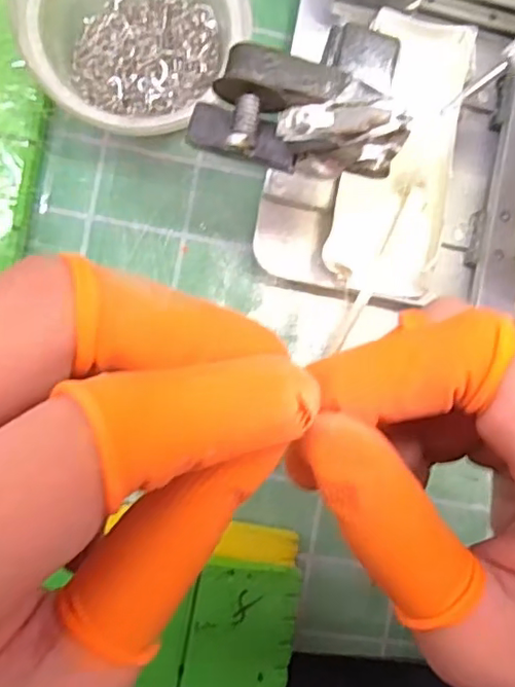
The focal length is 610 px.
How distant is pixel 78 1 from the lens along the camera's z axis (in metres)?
0.303

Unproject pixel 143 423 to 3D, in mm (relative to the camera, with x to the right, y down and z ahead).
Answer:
(-18, 12, 98)

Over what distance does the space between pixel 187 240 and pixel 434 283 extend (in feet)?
0.427

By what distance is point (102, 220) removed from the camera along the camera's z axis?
318mm

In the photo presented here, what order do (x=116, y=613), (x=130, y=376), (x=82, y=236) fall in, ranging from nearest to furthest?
(x=130, y=376) → (x=116, y=613) → (x=82, y=236)

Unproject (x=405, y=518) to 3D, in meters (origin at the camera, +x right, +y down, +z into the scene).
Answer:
(0.033, 0.039, 0.134)

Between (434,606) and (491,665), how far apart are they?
0.019 meters

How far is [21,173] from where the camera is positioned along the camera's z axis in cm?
30.4

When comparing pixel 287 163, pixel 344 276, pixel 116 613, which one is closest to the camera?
pixel 116 613

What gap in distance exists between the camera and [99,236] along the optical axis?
1.045ft

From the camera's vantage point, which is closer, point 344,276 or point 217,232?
point 344,276

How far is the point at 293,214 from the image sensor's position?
11.86 inches

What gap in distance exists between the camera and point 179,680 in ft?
0.976

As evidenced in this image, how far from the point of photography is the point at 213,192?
1.052 feet

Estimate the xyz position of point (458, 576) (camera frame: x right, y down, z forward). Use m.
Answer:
(0.046, 0.052, 0.136)

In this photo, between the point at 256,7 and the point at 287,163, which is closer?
the point at 287,163

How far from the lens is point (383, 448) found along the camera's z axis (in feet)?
0.444

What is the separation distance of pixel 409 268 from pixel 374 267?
18mm

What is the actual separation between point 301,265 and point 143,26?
0.463ft

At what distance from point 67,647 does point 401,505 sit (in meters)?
0.072

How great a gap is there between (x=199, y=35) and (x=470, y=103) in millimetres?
140

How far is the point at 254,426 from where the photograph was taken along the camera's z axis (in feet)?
0.376

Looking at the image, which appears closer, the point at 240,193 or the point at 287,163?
the point at 287,163
